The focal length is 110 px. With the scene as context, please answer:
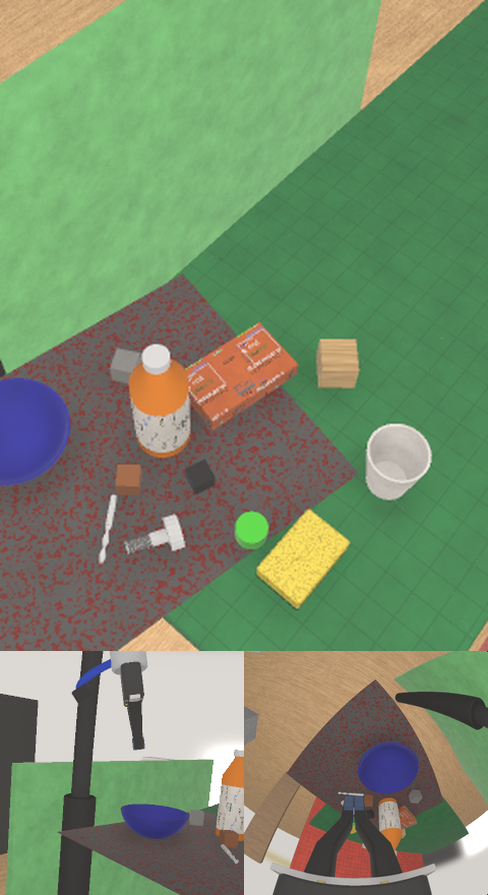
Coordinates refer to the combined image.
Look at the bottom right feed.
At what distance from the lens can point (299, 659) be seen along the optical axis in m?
0.541

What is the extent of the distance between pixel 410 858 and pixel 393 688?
169.1 centimetres

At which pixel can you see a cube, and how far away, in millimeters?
(369, 800), 346 millimeters

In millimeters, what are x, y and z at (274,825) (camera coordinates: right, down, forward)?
(-919, 551, 818)

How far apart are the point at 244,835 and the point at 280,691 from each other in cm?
149.9

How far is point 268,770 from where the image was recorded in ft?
4.384

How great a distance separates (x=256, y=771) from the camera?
4.443ft

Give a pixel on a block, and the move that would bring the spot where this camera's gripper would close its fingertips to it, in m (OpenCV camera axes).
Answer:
[370,814], offset (0.031, 0.116, 0.275)

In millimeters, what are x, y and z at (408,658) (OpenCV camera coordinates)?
(421, -979, 583)

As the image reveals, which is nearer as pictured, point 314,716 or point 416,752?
point 416,752

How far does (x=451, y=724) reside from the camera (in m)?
0.605

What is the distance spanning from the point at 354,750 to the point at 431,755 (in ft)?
3.963

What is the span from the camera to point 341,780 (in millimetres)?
331

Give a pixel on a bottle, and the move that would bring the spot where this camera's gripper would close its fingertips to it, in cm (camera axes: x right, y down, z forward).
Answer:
(390, 821), offset (8.5, 10.4, 18.2)

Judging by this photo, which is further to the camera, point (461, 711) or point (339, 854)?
point (339, 854)

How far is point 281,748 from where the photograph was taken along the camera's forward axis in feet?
3.679

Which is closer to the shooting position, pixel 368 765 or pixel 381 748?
pixel 381 748

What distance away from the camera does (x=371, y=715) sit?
221 mm

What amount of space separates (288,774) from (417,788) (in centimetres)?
42.7

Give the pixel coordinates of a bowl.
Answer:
(388,767)

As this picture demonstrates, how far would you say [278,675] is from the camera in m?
0.586

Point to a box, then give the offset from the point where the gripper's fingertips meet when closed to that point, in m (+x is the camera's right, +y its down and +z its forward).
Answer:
(406, 818), offset (0.174, 0.140, 0.284)
